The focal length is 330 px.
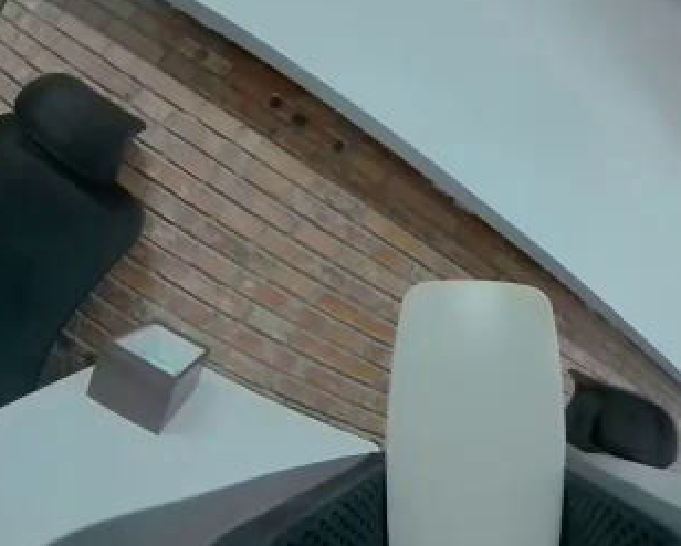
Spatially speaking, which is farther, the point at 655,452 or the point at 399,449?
the point at 655,452

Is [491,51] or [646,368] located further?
[646,368]

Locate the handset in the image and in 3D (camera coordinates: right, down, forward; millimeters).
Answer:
(476,513), at (36, 75, 82)

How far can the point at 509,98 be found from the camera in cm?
78.6

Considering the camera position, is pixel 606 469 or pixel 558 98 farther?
pixel 558 98

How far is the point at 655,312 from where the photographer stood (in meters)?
0.847

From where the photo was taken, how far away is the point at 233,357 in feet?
2.814

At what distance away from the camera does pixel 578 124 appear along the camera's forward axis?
80.8cm

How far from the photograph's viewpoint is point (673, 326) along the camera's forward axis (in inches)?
33.77

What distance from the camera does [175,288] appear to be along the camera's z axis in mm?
847

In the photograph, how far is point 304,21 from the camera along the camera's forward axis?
2.412 ft

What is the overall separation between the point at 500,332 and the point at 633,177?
1243 millimetres

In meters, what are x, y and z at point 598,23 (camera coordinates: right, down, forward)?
(0.845, -0.971, 0.818)

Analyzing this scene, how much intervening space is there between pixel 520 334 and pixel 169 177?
931 mm

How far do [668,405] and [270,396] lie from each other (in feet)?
5.836

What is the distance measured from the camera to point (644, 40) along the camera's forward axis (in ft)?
2.764

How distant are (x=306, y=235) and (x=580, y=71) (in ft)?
3.320

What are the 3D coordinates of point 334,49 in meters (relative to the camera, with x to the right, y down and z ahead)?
(-0.045, -0.525, 0.743)
